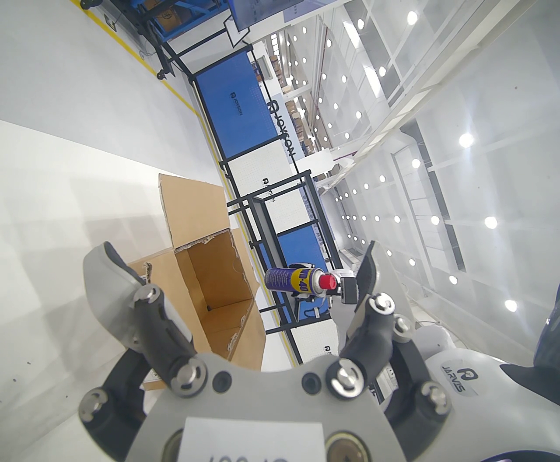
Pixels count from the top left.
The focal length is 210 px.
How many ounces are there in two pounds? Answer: 32 ounces
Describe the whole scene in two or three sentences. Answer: The camera looks out past two gripper fingers in a big indoor hall with a pale floor and many ceiling lights. An open cardboard box and a blue and yellow spray can with a red cap are in the middle, with blue and white panels and dark frames behind them. The view is tilted, and part of a white machine marked JARVIS is at the lower right.
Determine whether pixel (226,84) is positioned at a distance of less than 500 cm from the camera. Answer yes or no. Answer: Yes
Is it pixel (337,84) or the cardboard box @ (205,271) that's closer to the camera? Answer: The cardboard box @ (205,271)
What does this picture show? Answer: A robot gripper's view of an open cardboard box and a blue and yellow spray can with a red cap, in a large, brightly lit indoor space.
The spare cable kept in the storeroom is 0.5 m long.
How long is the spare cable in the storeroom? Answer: The spare cable is 0.5 m long.
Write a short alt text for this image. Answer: A tilted view past a gripper's fingers toward a spray can and an open cardboard box.
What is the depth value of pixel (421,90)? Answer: Approximately 362 cm
